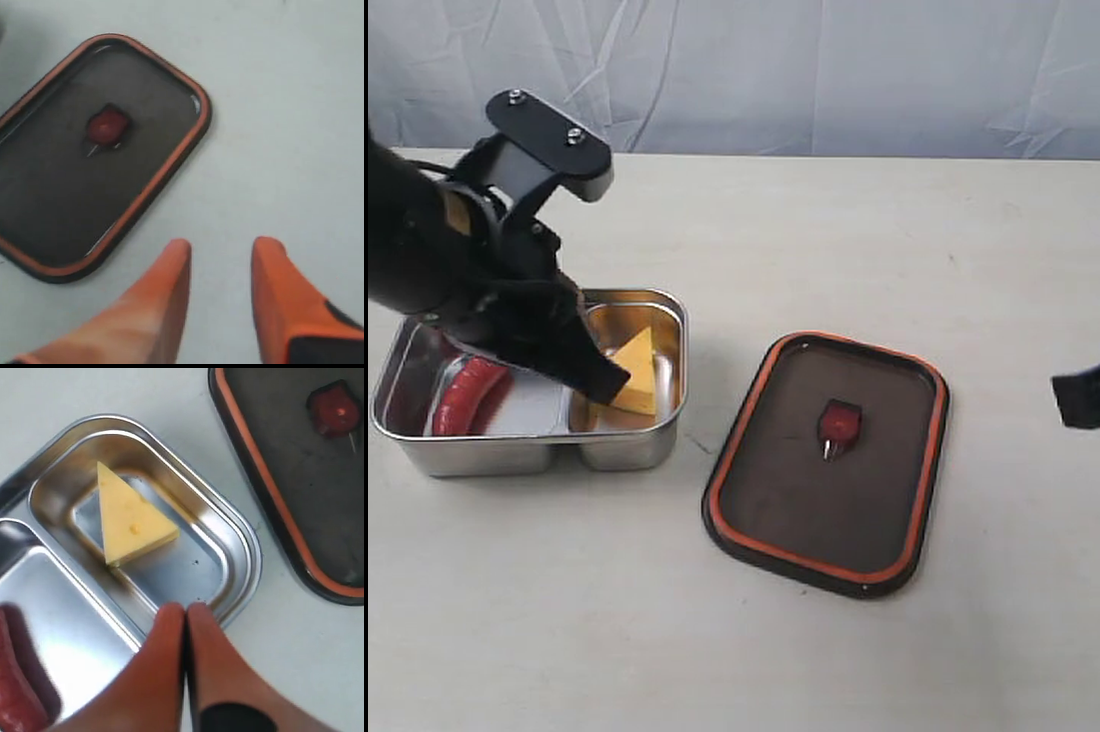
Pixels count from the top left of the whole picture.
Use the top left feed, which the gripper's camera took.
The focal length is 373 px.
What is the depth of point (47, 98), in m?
0.356
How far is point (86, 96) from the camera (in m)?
0.363
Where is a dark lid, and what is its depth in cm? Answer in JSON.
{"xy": [67, 197], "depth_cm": 32.7}
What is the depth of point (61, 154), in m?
0.340
